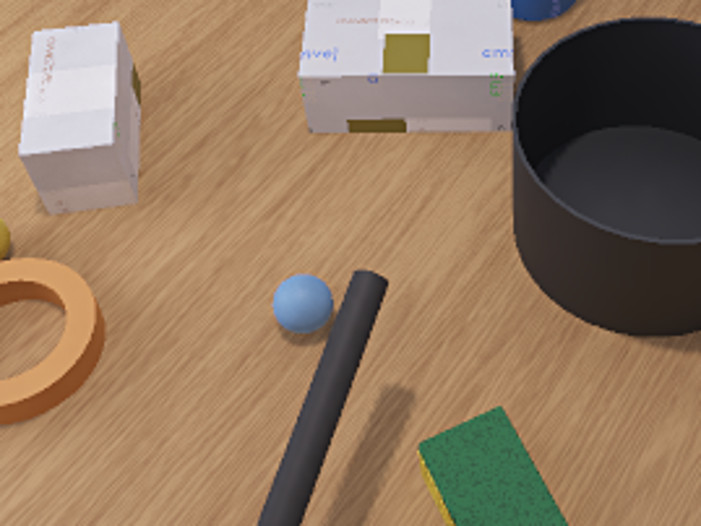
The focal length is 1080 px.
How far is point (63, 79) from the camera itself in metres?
0.820

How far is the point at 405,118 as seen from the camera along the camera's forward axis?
83.8 centimetres

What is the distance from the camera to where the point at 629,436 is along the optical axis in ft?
2.251

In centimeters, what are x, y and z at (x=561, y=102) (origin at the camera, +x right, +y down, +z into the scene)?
(15.5, -11.8, 78.4)

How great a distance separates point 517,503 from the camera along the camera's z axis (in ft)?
2.062

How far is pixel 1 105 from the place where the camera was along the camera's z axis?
90.8 cm

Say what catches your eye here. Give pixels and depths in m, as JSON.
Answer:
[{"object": "ball", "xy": [303, 303], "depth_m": 0.727}, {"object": "box", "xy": [407, 61], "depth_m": 0.806}]

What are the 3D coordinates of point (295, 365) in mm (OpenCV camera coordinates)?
(-34, 68, 744)

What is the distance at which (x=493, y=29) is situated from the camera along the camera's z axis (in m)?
0.817

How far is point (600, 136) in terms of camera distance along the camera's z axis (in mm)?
825

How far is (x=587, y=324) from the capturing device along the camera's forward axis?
0.736 m
